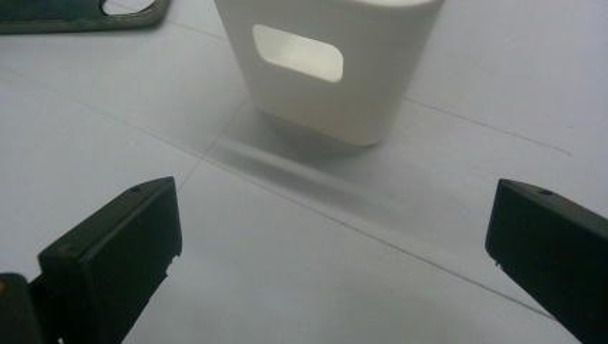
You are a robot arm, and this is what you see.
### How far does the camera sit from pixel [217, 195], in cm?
Maybe 17 centimetres.

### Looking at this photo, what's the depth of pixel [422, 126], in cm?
Roughly 19 centimetres from the viewpoint.

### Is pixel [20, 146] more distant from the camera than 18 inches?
Nope

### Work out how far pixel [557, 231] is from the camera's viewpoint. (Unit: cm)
I'd say 7 centimetres.

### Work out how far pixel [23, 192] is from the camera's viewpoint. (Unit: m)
Around 0.18 metres.

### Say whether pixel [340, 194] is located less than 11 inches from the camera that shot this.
Yep

